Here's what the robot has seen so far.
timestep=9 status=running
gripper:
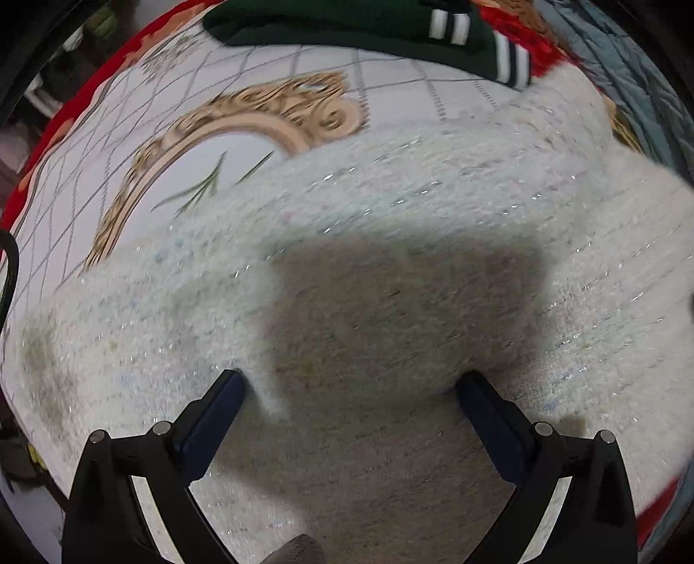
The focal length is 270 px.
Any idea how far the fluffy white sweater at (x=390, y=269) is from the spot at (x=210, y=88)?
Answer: 9.4 inches
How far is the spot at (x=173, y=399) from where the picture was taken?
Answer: 4.4 inches
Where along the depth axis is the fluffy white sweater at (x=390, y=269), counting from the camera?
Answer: 4.3 inches
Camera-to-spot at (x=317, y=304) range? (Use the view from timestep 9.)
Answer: 4.4 inches
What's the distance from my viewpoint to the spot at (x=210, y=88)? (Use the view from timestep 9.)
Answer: 6.7 inches
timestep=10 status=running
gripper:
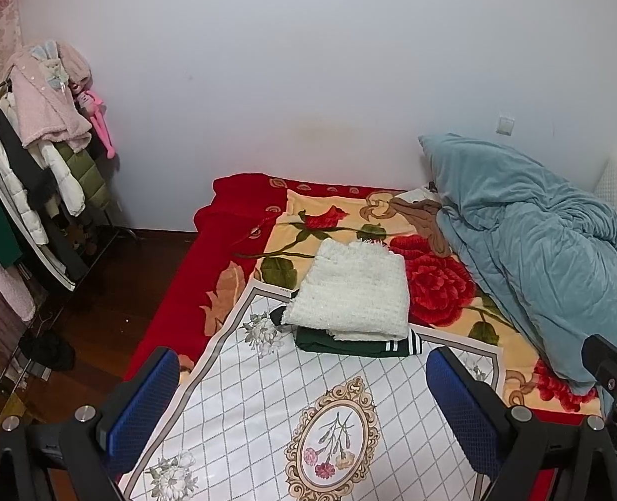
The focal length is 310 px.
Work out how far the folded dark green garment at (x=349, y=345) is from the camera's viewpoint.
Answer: 28.0 inches
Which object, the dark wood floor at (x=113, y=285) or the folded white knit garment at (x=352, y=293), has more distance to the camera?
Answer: the dark wood floor
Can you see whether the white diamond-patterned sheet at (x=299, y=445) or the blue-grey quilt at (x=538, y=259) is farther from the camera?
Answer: the blue-grey quilt
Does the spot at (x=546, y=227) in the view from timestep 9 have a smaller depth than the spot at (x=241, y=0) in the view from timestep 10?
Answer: yes
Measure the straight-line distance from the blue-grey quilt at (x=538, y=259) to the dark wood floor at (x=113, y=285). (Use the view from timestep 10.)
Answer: 70.8 inches
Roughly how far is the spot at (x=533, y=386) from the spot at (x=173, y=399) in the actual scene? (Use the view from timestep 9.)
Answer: 7.1 inches
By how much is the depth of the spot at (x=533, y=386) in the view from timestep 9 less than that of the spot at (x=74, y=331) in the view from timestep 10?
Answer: 41.7 inches
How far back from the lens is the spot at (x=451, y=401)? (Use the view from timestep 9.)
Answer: 3.9 inches
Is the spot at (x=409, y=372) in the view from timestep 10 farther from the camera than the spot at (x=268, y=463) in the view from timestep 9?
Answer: yes
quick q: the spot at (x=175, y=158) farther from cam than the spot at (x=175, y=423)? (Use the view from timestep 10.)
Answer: yes
